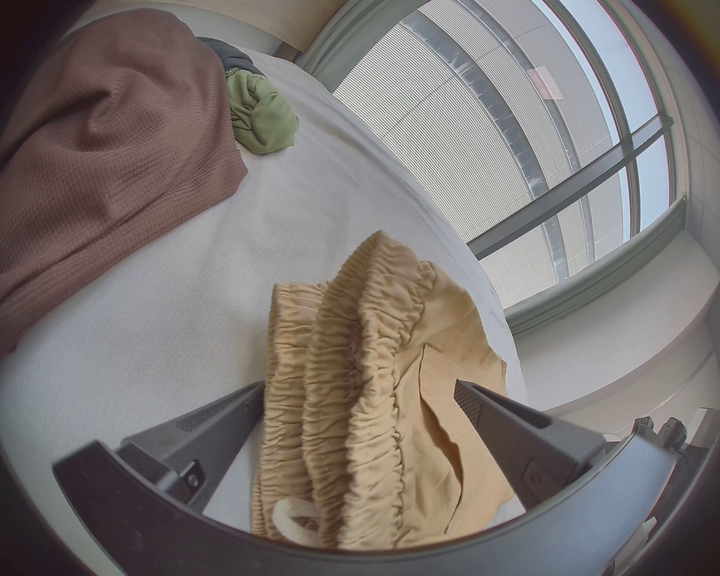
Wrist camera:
What's the camera depth reading for point 433,213?
1: 69.3 cm
2: 35.1 cm
Answer: 1
How far is point 350,168 from me, looking through this camera?
1: 13.4 cm
2: 27.8 cm
3: 3.1 cm
4: 6.5 cm
Answer: 2
Which is the more distant of point 528,359 and point 410,222?
1: point 410,222
2: point 528,359
Answer: 2
Are the camera and point 282,402 separated by more than 3 cm?
1: No
2: Yes
Answer: 2
I'd like the distance from the camera to point 356,284.
1: 7.2 cm
2: 13.8 cm
Answer: 1
